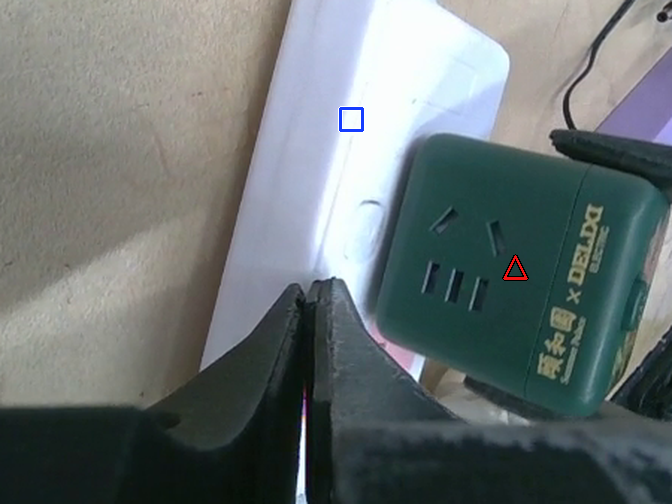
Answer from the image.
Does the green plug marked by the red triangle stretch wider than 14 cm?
no

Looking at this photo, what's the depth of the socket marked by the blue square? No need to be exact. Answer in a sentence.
The socket marked by the blue square sits about 15 cm away.

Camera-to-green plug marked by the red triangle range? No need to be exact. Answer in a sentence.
The green plug marked by the red triangle sits about 14 cm away.

